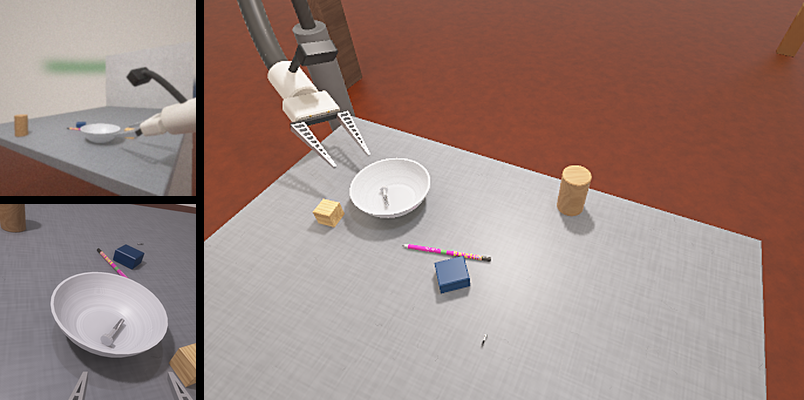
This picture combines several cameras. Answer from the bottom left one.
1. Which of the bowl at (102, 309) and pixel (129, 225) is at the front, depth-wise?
bowl at (102, 309)
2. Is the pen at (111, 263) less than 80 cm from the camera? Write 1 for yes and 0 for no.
1
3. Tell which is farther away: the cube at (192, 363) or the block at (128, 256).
block
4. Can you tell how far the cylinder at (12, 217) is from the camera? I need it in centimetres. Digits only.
39.5
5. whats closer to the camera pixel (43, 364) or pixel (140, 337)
pixel (43, 364)
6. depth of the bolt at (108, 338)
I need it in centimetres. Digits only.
22.5
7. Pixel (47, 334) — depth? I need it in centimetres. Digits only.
23.7
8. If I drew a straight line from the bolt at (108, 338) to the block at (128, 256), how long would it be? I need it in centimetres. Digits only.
20.3
